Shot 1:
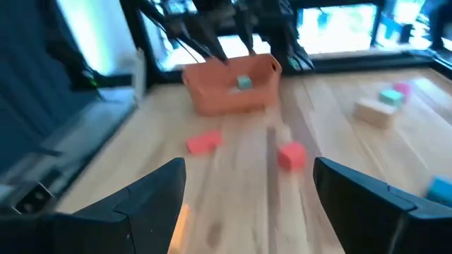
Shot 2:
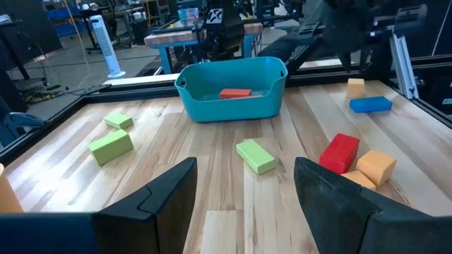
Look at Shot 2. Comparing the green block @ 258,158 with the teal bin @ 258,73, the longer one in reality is the teal bin.
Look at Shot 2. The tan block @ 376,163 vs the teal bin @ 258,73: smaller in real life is the tan block.
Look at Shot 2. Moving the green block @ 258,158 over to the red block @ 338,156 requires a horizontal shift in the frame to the right.
